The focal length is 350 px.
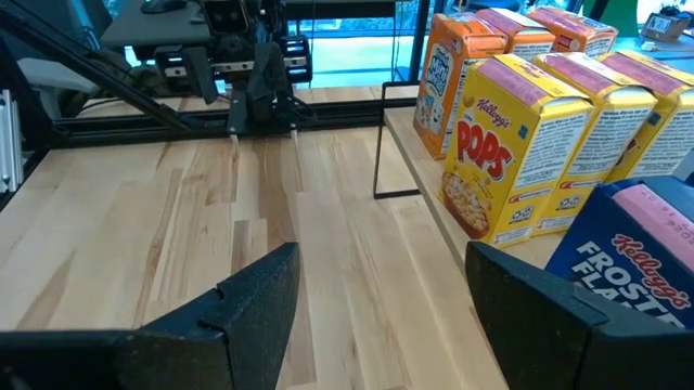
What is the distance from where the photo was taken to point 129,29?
34.67 inches

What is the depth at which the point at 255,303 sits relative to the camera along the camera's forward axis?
71 mm

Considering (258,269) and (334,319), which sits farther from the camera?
(334,319)

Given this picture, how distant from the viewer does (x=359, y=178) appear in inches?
22.50

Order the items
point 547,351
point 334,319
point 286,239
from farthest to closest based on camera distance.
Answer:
point 286,239 > point 334,319 > point 547,351

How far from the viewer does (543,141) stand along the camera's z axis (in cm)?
20.5

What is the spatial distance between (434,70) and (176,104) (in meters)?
0.59

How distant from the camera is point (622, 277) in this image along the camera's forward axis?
0.14 m

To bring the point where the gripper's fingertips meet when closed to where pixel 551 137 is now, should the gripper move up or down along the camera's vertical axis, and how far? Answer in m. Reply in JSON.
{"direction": "up", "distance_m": 0.053}

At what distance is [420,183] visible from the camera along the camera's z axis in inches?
13.29

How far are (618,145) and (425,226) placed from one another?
0.29 meters

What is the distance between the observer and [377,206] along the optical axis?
524mm

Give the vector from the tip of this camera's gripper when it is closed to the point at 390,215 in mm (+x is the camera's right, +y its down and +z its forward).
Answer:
(42, 10, 402)

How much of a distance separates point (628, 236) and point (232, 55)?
426mm

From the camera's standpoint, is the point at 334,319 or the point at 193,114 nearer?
the point at 334,319

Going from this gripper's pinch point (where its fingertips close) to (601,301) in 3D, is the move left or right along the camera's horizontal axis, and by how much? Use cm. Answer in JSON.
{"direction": "right", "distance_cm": 3.7}

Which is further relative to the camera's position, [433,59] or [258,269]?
[433,59]

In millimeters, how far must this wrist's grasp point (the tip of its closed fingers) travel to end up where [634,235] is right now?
96

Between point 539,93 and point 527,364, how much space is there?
17.0 cm

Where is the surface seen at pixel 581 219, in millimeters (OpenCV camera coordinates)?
(101, 11, 155)

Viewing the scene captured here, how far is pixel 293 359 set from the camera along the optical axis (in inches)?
13.79

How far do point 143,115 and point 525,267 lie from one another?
0.74 meters

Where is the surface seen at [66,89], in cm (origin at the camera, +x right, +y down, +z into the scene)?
(-73.1, -26.9, 88.3)

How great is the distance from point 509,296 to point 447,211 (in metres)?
0.23

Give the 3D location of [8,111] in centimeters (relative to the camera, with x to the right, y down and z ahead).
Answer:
(-51.7, -12.6, 52.0)

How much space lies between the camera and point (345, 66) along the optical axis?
9.316 ft

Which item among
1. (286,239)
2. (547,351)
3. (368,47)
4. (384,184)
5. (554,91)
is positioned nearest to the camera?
(547,351)
